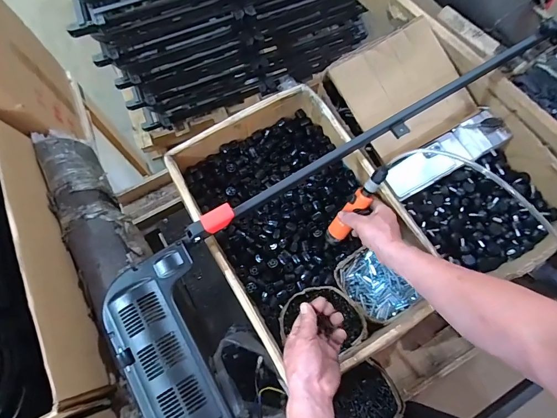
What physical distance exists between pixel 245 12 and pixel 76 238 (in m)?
0.983

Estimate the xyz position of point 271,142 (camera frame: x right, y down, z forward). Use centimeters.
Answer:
(-1.7, -15.1, 80.0)

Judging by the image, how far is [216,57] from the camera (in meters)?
1.464

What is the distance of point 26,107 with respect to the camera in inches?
27.27

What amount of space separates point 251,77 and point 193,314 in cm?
110.1

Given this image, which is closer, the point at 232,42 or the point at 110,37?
the point at 110,37

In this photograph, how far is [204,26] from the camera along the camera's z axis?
1.309 meters

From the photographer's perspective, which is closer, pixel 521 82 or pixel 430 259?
pixel 430 259

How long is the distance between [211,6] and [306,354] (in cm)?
123.7

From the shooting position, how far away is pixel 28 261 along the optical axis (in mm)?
554

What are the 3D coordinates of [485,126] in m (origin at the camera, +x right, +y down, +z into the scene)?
(0.473, -0.188, 0.795)

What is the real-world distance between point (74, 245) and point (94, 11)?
848 millimetres

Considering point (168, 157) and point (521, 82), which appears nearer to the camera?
point (168, 157)

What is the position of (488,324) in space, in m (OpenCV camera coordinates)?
(0.267, 0.148, 0.445)

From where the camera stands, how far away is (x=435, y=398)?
4.554 ft

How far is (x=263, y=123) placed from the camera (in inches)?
31.62

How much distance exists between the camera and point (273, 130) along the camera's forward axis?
0.814 m

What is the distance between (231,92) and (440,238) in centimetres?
119.6

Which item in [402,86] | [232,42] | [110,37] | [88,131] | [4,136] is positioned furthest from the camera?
[232,42]

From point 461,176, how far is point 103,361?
81.9 cm

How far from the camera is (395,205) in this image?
67.1 centimetres

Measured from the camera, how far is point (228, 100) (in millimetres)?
1627

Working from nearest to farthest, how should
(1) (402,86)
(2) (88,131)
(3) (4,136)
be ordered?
(3) (4,136), (1) (402,86), (2) (88,131)
